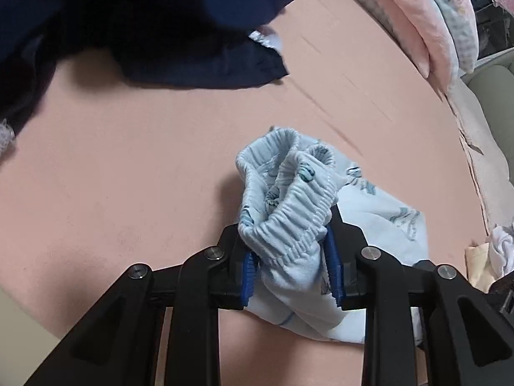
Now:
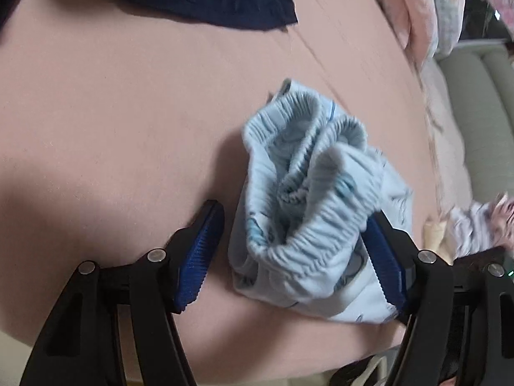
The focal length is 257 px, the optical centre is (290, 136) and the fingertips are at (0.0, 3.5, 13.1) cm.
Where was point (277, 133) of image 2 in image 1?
[267, 165]
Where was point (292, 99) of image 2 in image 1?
[275, 135]
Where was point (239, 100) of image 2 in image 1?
[233, 150]
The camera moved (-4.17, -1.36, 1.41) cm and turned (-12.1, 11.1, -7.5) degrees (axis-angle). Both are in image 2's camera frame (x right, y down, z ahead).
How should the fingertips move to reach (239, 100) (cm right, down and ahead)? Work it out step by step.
In image 1: (233, 150)
Lens distortion: small
With the camera's turn undone = (233, 150) rotated by (12.1, -11.1, 7.5) degrees = (179, 83)
Parallax in x = 179 - 239 = -60 px
Pixels from centre = 179 - 290 = -111 px
Depth = (focal length * move right - pixels from centre * move ahead) / parallax = (257 * (-4.17) - (-111) * 1.41) / (-60) = (-1071.69 - (-156.51)) / (-60) = -915.18 / (-60) = 15.3 cm
Right of the camera = (x - centre x) * depth / focal length = (239 - 290) * 15.3 / 257 = -3.0 cm
Down from the camera = (y - centre y) * depth / focal length = (100 - 136) * 15.3 / 257 = -2.1 cm
From the fingertips = (right, down, depth) - fingertips = (-3.0, -2.1, 15.3) - (0.0, 3.5, 13.1) = (-3.0, -5.6, 2.2) cm
Between the fingers? no
